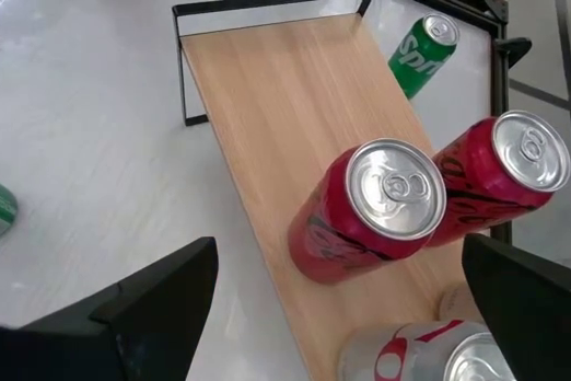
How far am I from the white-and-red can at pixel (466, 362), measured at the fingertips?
about 10.1cm

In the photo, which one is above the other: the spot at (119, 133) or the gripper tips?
the spot at (119, 133)

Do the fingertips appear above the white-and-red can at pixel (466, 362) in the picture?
yes

